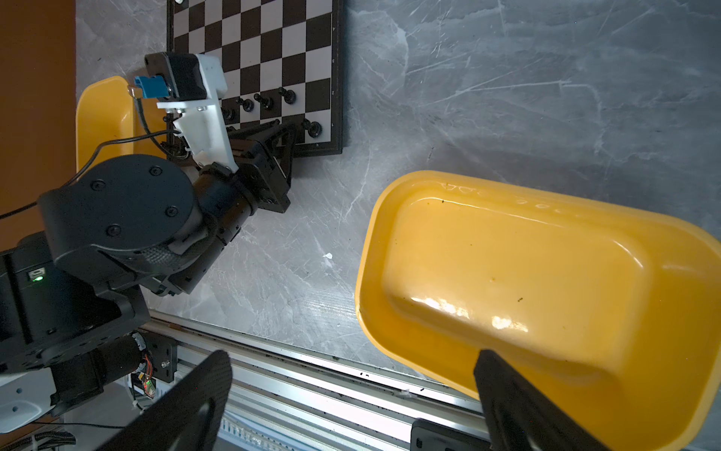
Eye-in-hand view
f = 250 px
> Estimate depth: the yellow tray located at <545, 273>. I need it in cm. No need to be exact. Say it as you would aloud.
twenty-four centimetres
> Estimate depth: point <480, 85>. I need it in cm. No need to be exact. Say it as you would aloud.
twenty-six centimetres
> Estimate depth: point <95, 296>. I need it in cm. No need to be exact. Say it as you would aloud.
eighteen centimetres
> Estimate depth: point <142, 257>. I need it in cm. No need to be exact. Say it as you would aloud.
fifteen centimetres
